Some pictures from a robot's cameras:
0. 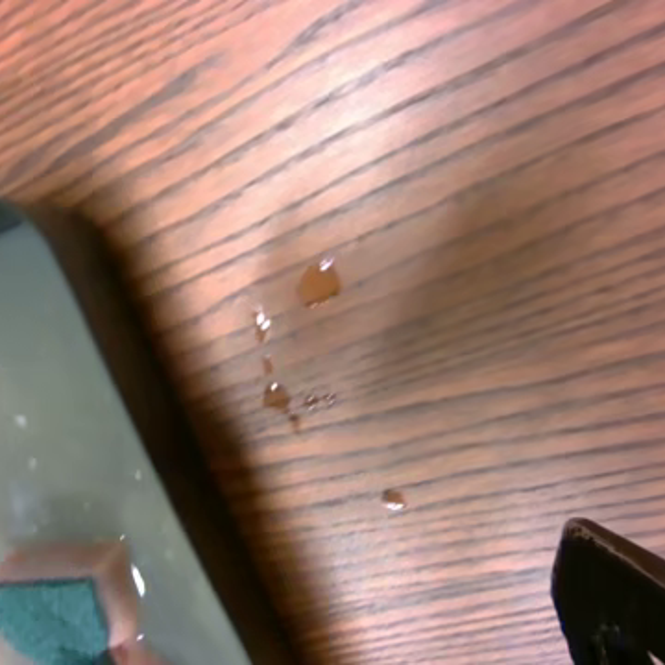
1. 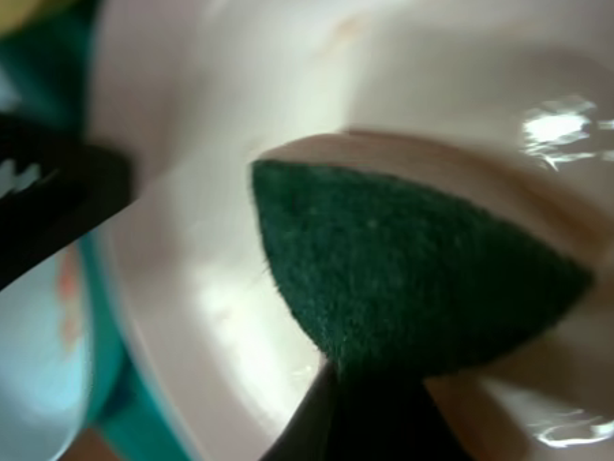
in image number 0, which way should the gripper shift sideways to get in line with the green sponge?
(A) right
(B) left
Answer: B
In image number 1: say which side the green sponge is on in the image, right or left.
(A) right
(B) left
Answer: A
